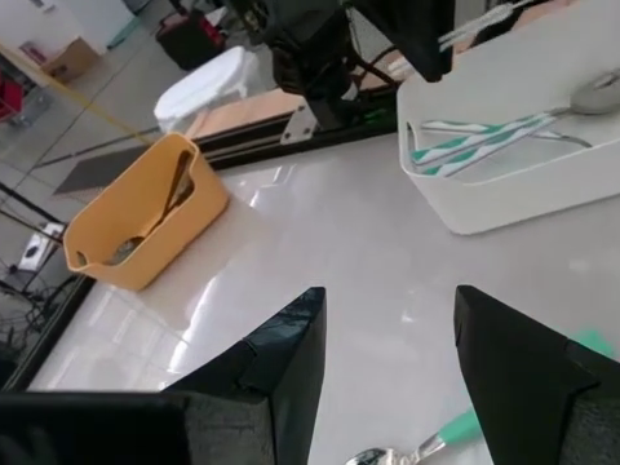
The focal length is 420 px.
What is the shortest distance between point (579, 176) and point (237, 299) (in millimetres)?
330

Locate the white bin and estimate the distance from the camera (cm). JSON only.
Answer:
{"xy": [536, 181], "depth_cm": 27.5}

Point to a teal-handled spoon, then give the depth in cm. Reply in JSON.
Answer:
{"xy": [447, 433], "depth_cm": 25.1}

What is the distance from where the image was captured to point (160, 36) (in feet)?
12.10

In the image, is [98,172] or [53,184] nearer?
[98,172]

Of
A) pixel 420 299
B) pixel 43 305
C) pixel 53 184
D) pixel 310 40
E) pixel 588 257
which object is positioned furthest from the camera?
pixel 53 184

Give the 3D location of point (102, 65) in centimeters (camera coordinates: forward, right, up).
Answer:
(536.3, -253.5, 205.8)

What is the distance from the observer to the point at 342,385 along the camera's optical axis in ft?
1.03

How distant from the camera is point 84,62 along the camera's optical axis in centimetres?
537.7

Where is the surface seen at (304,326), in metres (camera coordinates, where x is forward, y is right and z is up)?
(0.081, -0.001, -0.018)

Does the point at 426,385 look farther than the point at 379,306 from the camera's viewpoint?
No

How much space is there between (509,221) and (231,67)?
4.952 ft

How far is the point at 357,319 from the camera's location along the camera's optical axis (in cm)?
34.6

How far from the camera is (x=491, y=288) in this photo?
0.973 feet

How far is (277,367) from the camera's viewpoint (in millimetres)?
66

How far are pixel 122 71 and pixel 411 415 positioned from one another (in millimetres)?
5835

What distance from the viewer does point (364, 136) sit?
495 millimetres

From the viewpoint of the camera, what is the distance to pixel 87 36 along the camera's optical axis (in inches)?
203.83

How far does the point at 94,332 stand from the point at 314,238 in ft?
1.06
